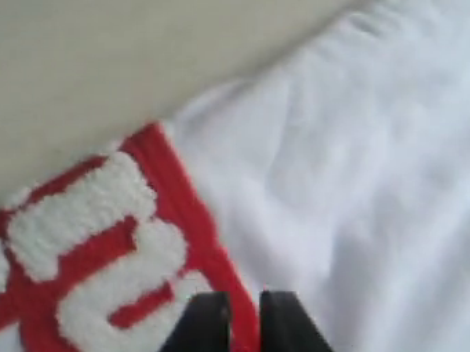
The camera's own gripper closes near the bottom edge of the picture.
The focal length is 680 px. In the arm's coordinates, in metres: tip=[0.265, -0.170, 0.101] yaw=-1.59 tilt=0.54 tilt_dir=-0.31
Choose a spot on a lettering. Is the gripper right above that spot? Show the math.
Lettering: pixel (77, 261)
Where the gripper would land: (183, 306)
Error right in the picture ≈ -0.036 m
Error up in the picture ≈ 0.016 m
Picture right, in the arm's axes = (cos(yaw), sin(yaw)) = (cos(-1.59), sin(-1.59)) = (-0.019, -1.000)
Picture up, in the arm's axes = (-sin(yaw), cos(yaw)) = (1.000, -0.019)
Move = error right × picture right + error up × picture up = -0.036 × (-0.019, -1.000) + 0.016 × (1.000, -0.019) = (0.017, 0.036) m
New position = tip + move = (0.265, -0.170) + (0.017, 0.036) = (0.282, -0.134) m
Length of the move = √(0.017² + 0.036²) = 0.040 m
Lined up (within 0.02 m)? 0.040 ≥ 0.02, so no
